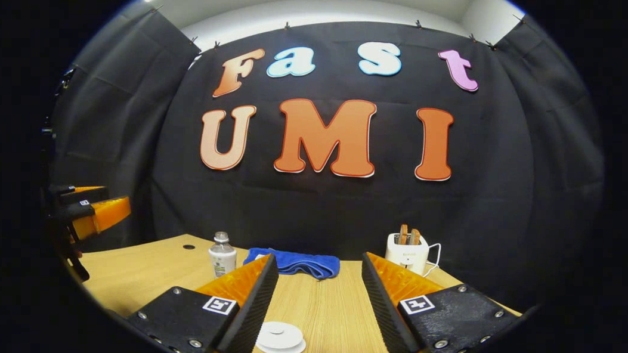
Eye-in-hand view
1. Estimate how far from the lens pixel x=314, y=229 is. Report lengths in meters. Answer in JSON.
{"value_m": 0.668}
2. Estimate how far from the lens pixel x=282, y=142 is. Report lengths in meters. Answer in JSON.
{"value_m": 0.689}
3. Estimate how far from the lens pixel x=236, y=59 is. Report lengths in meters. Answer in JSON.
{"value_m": 0.811}
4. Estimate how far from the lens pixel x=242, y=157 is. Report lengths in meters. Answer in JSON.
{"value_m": 0.718}
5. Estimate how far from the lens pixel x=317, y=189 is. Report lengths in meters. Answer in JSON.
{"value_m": 0.660}
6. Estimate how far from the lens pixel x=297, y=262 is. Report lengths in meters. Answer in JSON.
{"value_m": 0.556}
